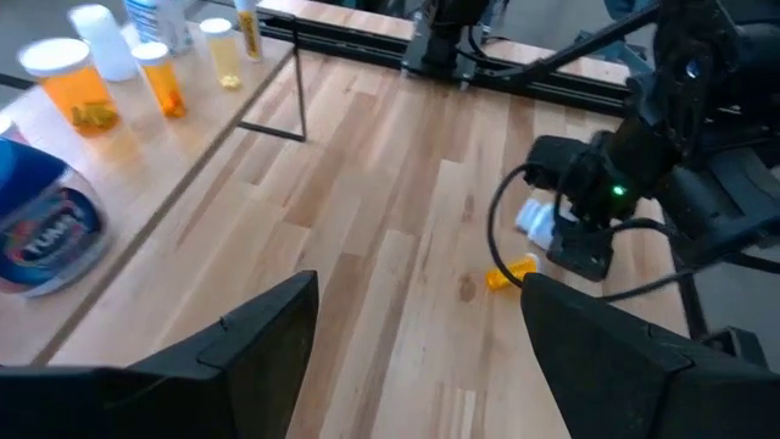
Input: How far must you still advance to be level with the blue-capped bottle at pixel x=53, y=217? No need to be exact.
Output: 12cm
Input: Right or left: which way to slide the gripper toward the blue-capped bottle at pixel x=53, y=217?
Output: left
